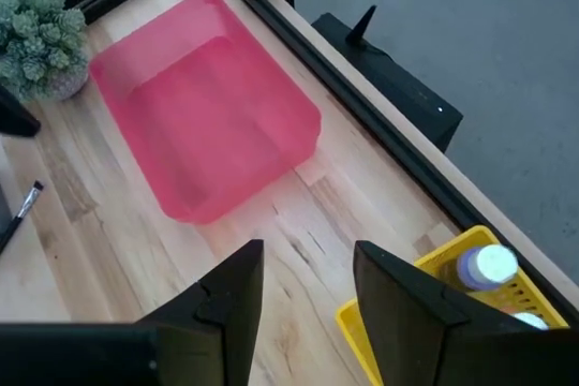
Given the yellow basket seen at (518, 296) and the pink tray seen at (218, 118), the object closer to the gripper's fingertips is the yellow basket.
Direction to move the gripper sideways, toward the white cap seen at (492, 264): right.
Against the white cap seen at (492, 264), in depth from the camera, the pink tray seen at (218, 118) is farther.
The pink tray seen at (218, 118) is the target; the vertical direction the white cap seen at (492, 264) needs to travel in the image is up.
